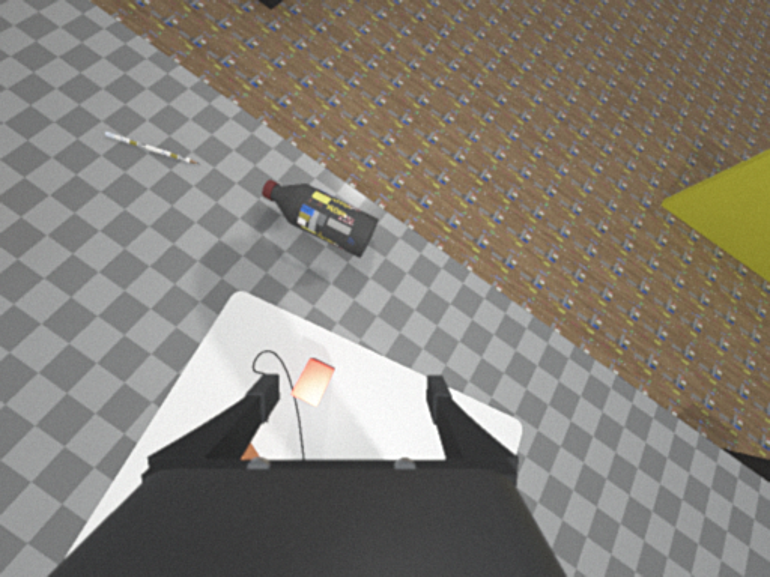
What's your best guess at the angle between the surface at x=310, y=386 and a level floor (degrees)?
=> 0 deg
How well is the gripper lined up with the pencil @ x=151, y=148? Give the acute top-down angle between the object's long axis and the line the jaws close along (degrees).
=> 14 deg
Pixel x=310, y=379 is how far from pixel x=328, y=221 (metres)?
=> 0.217 meters
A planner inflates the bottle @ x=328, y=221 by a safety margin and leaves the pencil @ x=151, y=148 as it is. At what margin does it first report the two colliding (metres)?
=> 0.128 meters
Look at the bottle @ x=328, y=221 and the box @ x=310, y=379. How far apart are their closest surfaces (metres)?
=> 0.162 meters
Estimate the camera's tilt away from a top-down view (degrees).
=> 17 deg
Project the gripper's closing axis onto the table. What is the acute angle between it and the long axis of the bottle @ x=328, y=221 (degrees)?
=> 24 deg
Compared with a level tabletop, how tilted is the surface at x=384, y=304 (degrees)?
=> 0 deg
